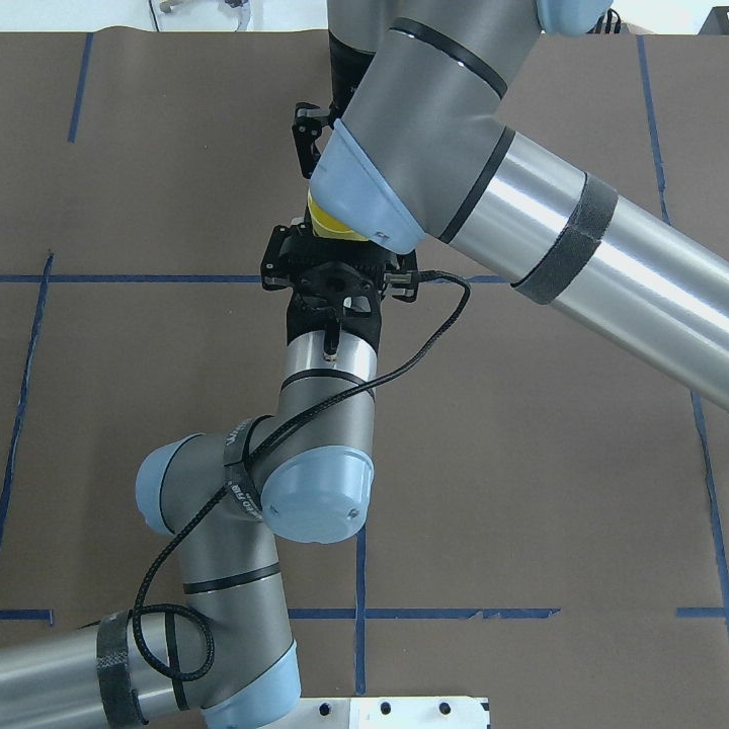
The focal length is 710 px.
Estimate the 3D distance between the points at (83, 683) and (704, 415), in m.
0.700
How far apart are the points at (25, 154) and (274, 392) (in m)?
0.494
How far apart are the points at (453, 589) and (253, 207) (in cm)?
54.0
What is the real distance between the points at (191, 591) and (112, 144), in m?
0.676
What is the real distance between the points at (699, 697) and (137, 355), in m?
0.728
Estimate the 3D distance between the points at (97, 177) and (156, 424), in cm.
36.0
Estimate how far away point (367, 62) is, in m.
0.507
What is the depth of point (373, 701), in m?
0.714
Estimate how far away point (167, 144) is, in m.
0.972
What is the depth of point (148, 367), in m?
0.854
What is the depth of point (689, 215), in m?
0.936
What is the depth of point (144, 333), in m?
0.869
